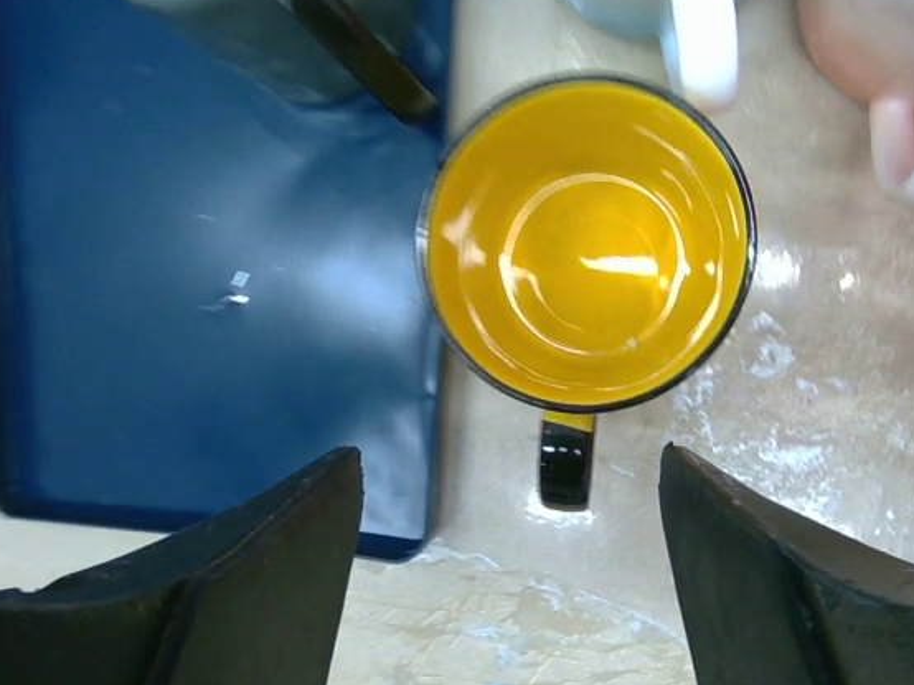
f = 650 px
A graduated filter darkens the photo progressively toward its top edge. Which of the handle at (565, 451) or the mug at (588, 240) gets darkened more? the mug
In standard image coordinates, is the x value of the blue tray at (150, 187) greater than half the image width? no
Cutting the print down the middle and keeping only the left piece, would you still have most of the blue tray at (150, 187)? yes
